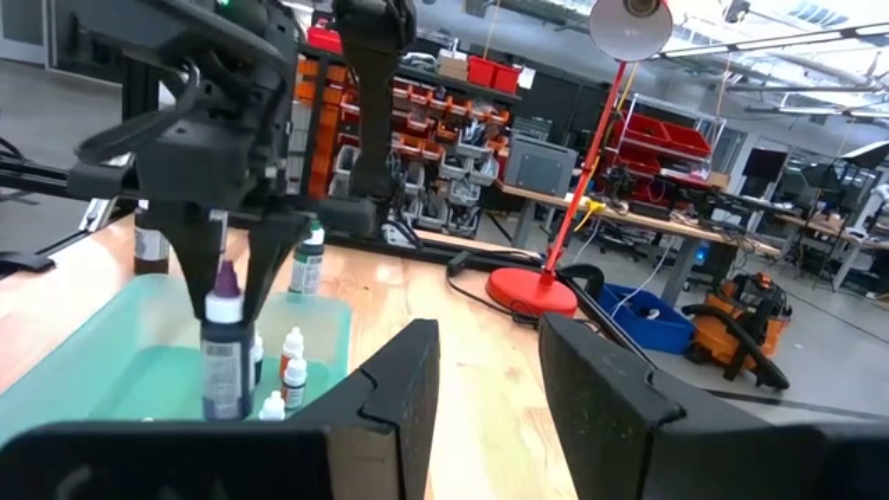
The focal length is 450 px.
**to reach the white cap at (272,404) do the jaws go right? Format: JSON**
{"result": false}

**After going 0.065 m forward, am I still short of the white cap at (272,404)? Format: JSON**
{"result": true}

